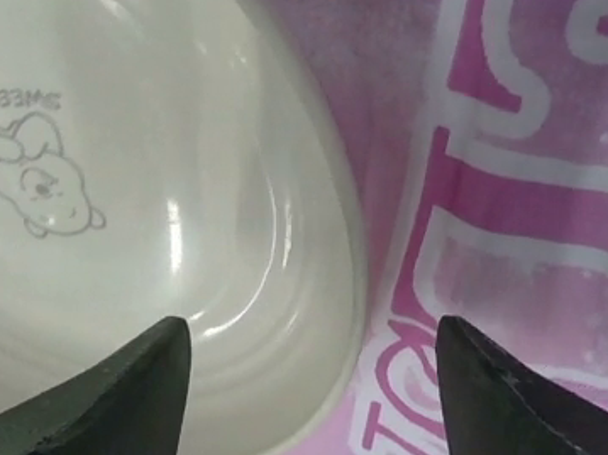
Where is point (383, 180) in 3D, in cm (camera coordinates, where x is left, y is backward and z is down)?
(-1.8, -14.5, -1.0)

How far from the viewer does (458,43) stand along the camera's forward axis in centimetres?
12.4

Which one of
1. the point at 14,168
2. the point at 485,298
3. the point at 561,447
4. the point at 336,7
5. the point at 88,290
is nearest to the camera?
the point at 561,447

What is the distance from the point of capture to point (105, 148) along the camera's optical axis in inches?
6.51

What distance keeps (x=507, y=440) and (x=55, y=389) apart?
67mm

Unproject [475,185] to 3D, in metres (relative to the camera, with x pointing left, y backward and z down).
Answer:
(-0.036, -0.139, -0.009)

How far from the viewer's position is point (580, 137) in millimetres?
126

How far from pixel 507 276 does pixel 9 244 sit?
0.144 m

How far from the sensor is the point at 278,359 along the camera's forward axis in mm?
180

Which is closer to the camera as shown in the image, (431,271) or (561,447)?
(561,447)

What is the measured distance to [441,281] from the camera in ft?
0.511

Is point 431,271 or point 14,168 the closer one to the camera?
point 431,271

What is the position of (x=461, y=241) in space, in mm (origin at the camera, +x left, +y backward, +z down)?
(-35, -147, 3)

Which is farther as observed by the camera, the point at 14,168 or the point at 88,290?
the point at 88,290

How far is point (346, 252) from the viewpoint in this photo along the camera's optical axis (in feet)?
0.497

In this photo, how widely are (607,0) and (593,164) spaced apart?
31 millimetres

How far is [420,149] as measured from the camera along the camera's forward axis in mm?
138

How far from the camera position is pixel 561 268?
0.142 meters

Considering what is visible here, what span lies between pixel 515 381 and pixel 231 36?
0.283ft

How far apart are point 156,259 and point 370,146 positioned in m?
0.073

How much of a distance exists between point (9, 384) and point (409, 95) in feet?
0.568

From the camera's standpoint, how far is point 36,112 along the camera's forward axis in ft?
0.545

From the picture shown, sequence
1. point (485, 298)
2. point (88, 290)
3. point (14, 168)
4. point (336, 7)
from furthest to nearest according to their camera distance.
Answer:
point (88, 290) → point (14, 168) → point (485, 298) → point (336, 7)
